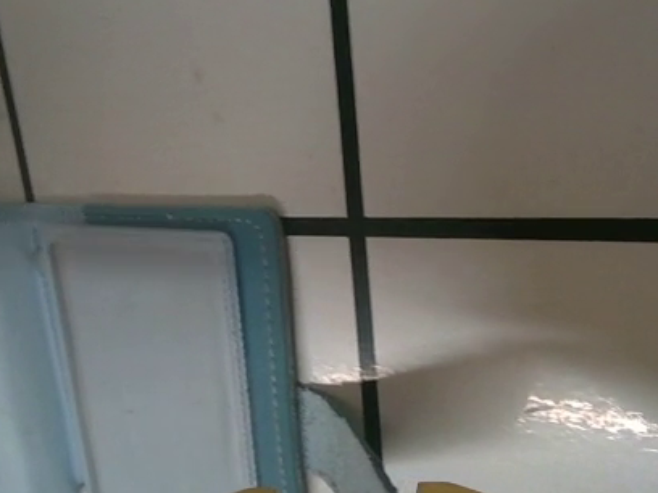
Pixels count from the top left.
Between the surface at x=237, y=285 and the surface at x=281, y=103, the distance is 1.6 inches.
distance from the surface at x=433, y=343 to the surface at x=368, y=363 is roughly 0.6 inches
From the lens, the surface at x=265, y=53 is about 5.1 inches away.
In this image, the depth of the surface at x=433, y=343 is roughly 4.9 inches.
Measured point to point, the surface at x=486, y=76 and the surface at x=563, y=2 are 0.6 inches apart.
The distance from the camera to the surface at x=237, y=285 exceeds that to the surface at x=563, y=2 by 1.6 inches.
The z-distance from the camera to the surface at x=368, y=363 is 5.3 inches.
